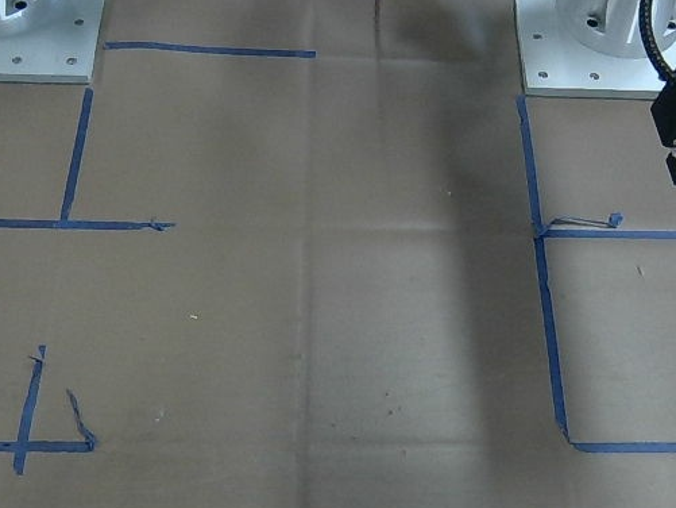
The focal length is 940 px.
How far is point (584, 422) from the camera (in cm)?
88.2
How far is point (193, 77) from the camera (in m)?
1.063
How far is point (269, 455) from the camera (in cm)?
84.8
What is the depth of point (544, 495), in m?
0.840
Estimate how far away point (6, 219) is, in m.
0.956
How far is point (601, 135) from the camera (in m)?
1.053
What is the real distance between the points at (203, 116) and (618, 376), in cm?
52.4
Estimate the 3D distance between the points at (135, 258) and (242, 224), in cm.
11.3
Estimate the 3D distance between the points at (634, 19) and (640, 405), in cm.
45.2
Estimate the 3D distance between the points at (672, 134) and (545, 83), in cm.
57.0
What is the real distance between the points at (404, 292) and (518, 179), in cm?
19.5
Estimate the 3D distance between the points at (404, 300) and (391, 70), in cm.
30.6
